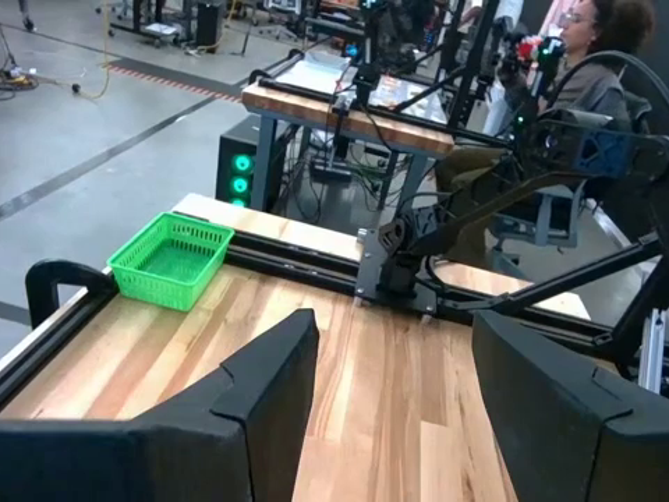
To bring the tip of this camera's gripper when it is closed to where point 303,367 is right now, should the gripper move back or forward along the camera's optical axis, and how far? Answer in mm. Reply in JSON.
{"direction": "back", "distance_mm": 21}

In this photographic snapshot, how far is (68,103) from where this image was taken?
11.376ft

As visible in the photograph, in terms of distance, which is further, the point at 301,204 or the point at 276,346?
the point at 301,204

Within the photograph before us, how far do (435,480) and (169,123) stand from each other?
3602mm

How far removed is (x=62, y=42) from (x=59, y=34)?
9.56 inches

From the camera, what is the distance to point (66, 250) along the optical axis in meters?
2.026

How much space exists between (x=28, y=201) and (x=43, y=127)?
103.0 centimetres

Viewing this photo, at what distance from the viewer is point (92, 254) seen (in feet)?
6.696

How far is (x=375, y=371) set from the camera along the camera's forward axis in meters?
0.567

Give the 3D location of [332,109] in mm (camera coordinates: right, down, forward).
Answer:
(-5, -503, 1615)

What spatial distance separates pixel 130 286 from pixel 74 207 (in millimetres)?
2061

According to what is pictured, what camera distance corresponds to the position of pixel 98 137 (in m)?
3.085

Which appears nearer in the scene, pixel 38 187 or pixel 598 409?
pixel 598 409

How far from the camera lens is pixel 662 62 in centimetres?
314.2

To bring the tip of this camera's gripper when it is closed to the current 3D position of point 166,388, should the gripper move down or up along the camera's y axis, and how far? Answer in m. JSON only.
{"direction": "down", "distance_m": 0.127}

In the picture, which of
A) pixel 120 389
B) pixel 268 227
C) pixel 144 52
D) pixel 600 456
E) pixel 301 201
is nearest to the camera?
pixel 600 456

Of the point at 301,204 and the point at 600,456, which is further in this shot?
the point at 301,204

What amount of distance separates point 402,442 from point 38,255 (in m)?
1.992

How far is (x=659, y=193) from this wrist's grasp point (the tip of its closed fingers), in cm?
33.8

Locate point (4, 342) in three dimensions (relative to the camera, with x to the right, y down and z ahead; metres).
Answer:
(-1.093, 0.304, 1.547)

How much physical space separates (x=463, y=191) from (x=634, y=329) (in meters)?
0.357

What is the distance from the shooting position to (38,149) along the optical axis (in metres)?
2.785

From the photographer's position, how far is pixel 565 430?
0.067m

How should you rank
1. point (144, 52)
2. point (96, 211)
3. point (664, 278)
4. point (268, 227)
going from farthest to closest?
point (144, 52)
point (96, 211)
point (268, 227)
point (664, 278)

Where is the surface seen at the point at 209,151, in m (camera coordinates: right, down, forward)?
(-0.874, -0.702, 3.241)

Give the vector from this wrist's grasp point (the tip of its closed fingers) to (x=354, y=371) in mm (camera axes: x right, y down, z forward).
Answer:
(10, 130, 452)

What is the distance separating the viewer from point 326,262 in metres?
0.732
